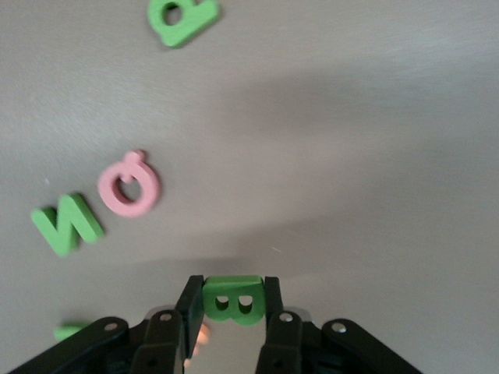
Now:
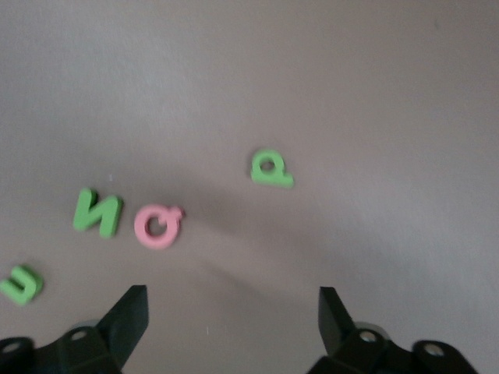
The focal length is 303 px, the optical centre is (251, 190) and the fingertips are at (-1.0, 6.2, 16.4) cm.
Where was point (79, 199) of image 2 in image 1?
[38, 226]
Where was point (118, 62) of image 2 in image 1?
out of view
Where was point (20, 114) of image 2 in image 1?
out of view
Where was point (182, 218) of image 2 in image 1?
[143, 157]
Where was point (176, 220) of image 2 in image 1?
[139, 164]
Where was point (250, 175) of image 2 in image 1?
[165, 44]
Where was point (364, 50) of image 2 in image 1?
out of view
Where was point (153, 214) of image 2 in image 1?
[113, 179]
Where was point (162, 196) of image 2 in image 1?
[108, 154]
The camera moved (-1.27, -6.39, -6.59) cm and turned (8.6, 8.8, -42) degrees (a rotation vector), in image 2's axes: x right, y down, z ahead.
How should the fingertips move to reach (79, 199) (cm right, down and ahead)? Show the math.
Match in image 1: (38, 226)
Lens distortion: small
With the camera's turn undone = (38, 226) rotated by (-8.6, -8.8, 42) degrees = (-15, 87)
Parallax in y = 87 − 199 = -112 px
Pixels from centre = 87 − 190 = -103 px
Depth = (focal length × move down − pixels from centre × move ahead) / parallax = (303 × (-6.39) − (-103) × (-6.59)) / (-112) = (-1936.17 − 678.77) / (-112) = -2614.94 / (-112) = 23.3 cm
Right of the camera = (x − centre x) × depth / focal length = (79 − 251) × 23.3 / 303 = -13.2 cm
Down from the camera = (y − centre y) × depth / focal length = (199 − 190) × 23.3 / 303 = 0.7 cm
From the fingertips = (right, down, depth) − fingertips = (-13.2, 0.7, 23.3) − (-1.0, 6.2, 16.4) = (-12.2, -5.5, 6.9) cm
Would closing now pinch that exact spot? no
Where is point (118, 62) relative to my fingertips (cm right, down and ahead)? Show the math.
Match in image 1: out of view, so can't triangulate
Depth by eye ≈ 22.3 cm
Right of the camera = (x − centre x) × depth / focal length = (118 − 251) × 22.3 / 303 = -9.8 cm
Down from the camera = (y − centre y) × depth / focal length = (62 − 190) × 22.3 / 303 = -9.4 cm
From the fingertips = (right, down, depth) − fingertips = (-9.8, -9.4, 22.3) − (-1.0, 6.2, 16.4) = (-8.8, -15.6, 5.9) cm
Would closing now pinch that exact spot? no
